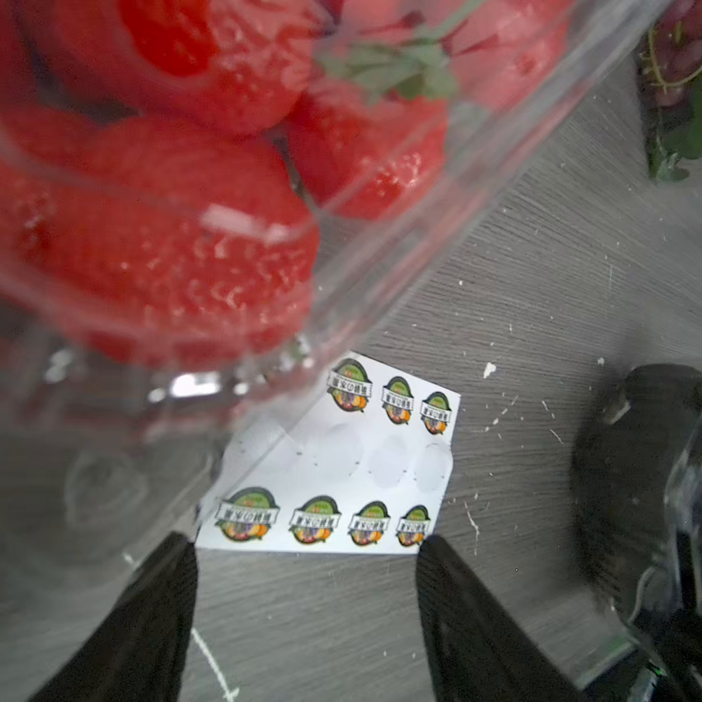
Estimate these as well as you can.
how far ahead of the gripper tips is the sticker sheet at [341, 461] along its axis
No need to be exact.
5 cm
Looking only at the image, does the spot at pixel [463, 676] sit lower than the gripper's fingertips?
yes
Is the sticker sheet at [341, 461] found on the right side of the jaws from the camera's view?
yes
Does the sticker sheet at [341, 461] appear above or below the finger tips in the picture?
above
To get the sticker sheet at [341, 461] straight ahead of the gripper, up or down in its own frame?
down
